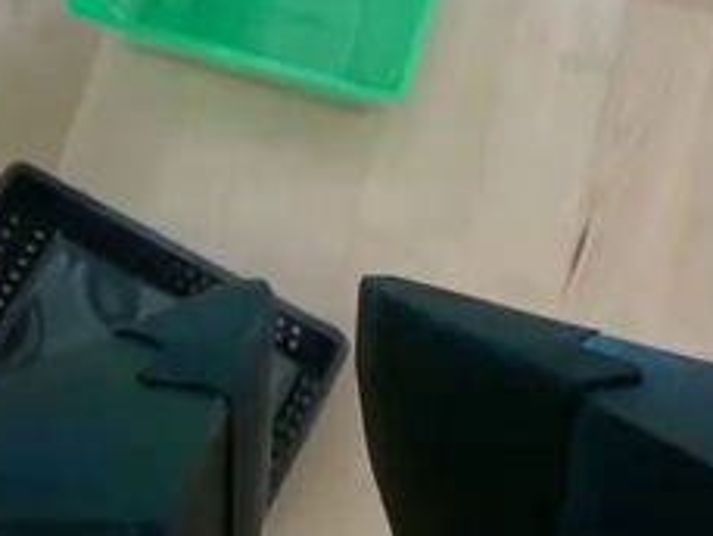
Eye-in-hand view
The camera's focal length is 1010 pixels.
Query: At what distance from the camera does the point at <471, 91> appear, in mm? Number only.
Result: 465
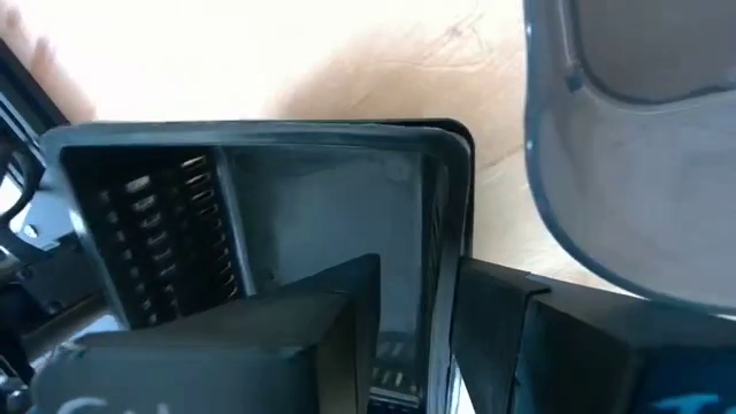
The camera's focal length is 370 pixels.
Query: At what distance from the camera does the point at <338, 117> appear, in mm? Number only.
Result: 162
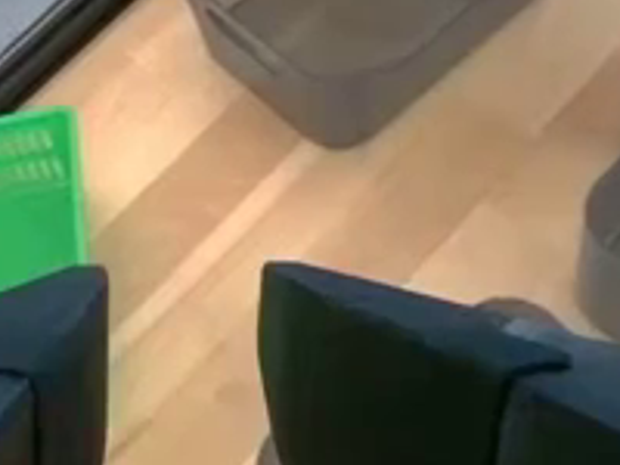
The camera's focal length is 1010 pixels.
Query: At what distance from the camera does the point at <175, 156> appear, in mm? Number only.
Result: 560
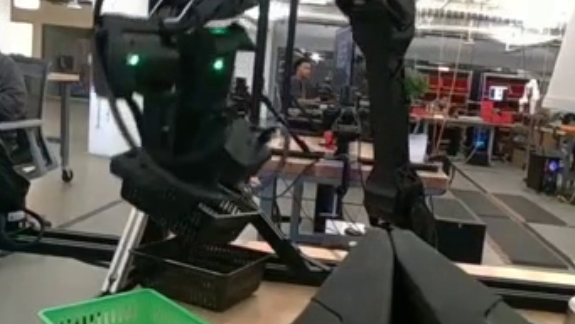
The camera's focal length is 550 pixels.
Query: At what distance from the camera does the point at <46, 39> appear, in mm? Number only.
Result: 5360
